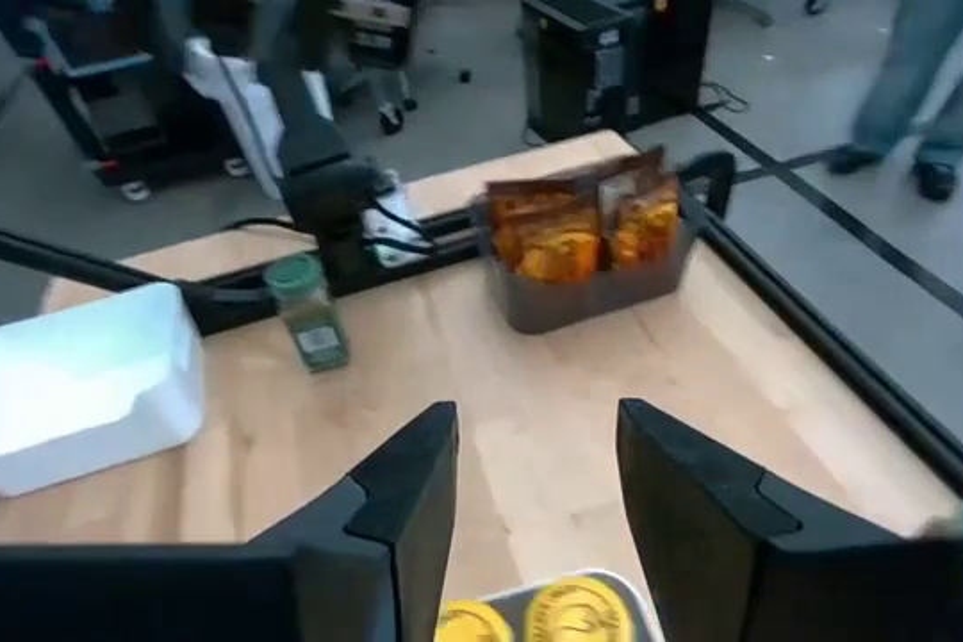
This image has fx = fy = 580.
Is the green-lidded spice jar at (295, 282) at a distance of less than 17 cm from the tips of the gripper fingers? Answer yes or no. no
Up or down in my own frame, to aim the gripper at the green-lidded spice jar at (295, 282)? down
